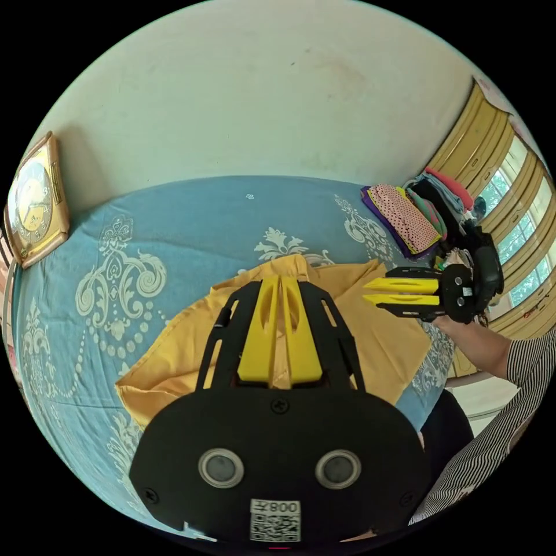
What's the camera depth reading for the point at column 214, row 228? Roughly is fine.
roughly 473 millimeters
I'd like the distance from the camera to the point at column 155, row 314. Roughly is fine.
roughly 321 millimeters
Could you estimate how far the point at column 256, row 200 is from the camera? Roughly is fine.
roughly 586 millimeters
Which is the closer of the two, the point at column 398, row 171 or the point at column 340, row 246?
the point at column 340, row 246
